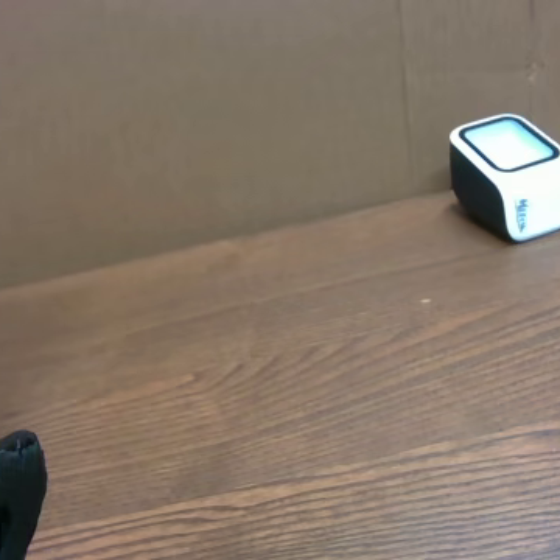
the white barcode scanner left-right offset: right 0.20 meters
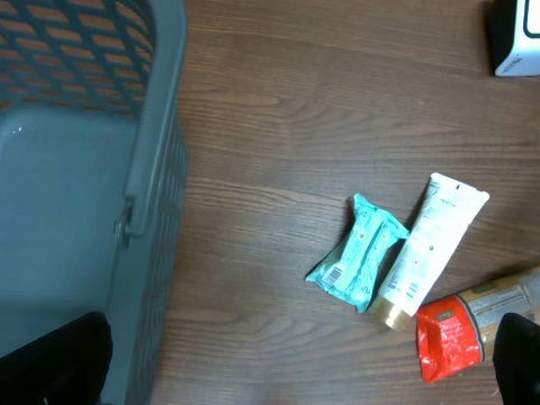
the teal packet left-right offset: right 0.06 meters
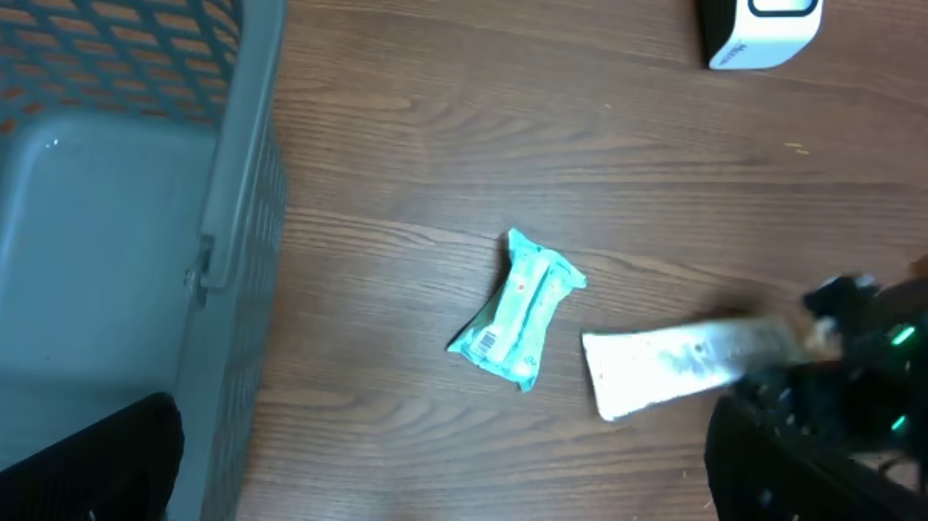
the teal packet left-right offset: right 0.06 meters
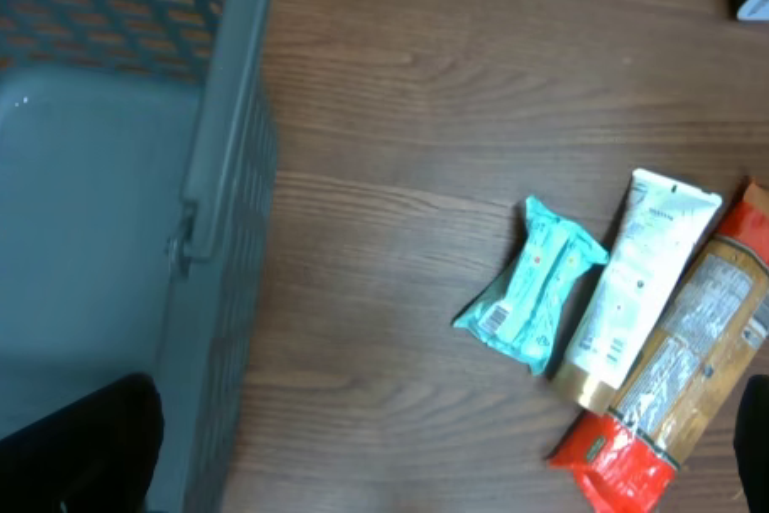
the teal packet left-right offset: right 0.06 meters
